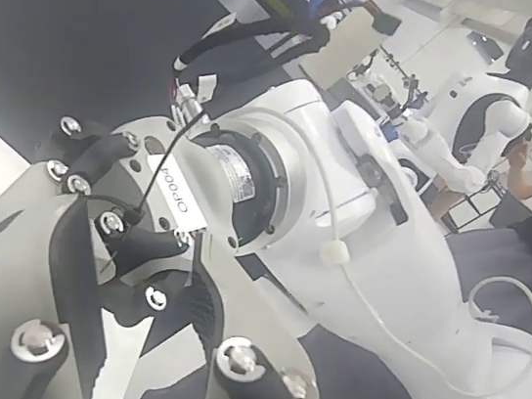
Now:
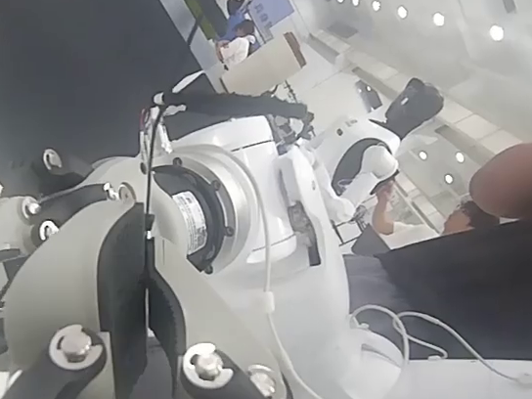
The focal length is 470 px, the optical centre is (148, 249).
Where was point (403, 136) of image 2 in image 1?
[531, 84]
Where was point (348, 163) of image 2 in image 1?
[469, 127]
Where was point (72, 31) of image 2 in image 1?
[137, 51]
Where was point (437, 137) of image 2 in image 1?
out of view
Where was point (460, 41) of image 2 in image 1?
out of view
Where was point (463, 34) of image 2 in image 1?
out of view
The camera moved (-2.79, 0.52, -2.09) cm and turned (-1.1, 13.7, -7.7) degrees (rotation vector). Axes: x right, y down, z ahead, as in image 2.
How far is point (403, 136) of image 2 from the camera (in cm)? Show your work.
Same point in image 1: (531, 84)
Lens distortion: too large to triangulate
Depth ≈ 221.4 cm
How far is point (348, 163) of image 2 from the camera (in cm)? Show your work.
Same point in image 1: (469, 127)
Lens distortion: too large to triangulate
Depth ≈ 216.4 cm
